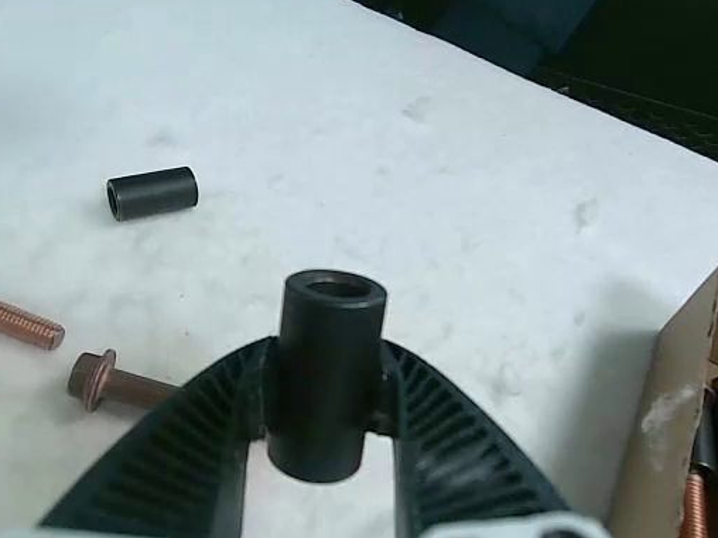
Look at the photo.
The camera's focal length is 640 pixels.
[INFO] the spot at pixel (89,285) or the hollow black sleeve near (328,372) in front: The hollow black sleeve near (328,372)
[INFO] the spot at pixel (346,288) or the spot at pixel (205,0) in front: The spot at pixel (346,288)
[INFO] the spot at pixel (349,304) or the spot at pixel (150,363) in front: The spot at pixel (349,304)
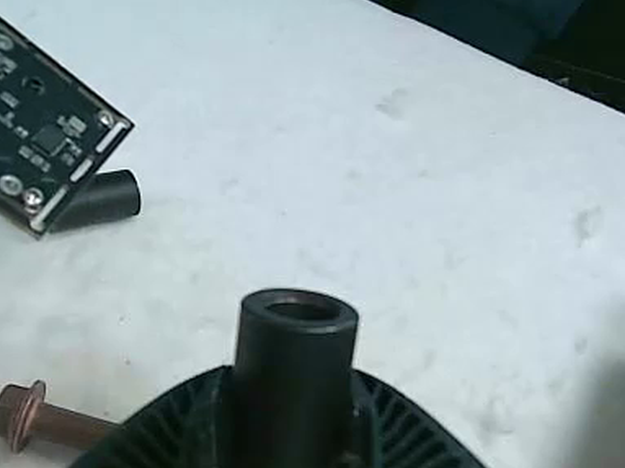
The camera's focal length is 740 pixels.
[INFO] the spot at pixel (542,449) or the sleeve near (288,370) in front: The sleeve near (288,370)
[INFO] the spot at pixel (263,232) or the spot at pixel (452,429) in front: The spot at pixel (452,429)
[INFO] the spot at pixel (547,266) or the spot at pixel (513,426) in front: The spot at pixel (513,426)
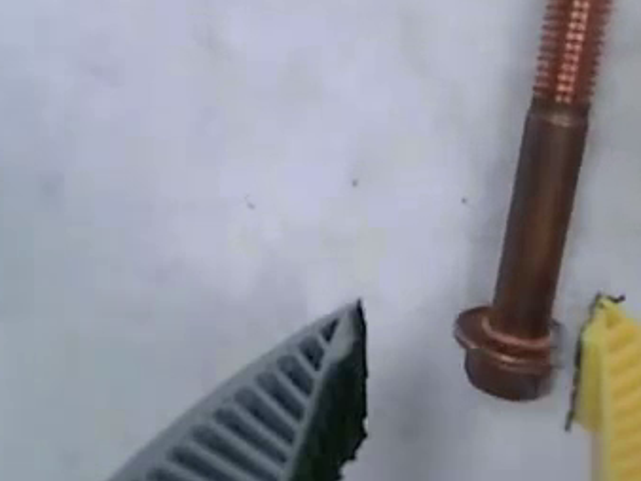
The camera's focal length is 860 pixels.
[INFO] the spot at pixel (48,302) or the spot at pixel (524,252) in front: The spot at pixel (524,252)
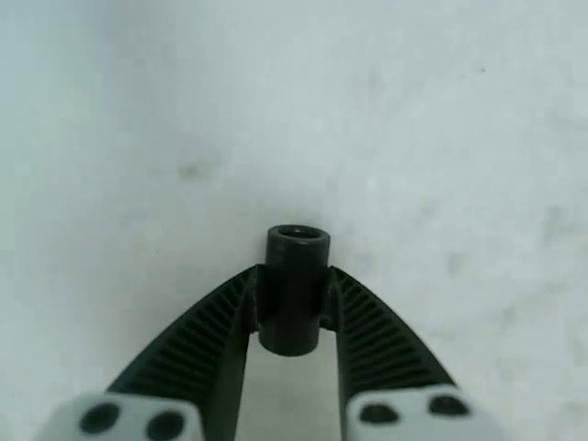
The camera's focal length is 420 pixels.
[INFO] the spot at pixel (22,260) or the short black sleeve near (296,253) in front: The short black sleeve near (296,253)
